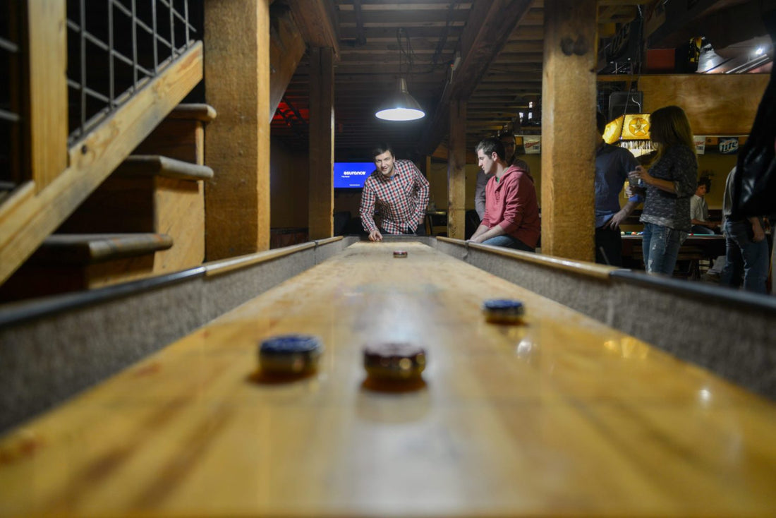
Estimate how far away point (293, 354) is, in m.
0.82
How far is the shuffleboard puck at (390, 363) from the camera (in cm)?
78.4
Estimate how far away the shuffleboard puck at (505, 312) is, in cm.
127.4
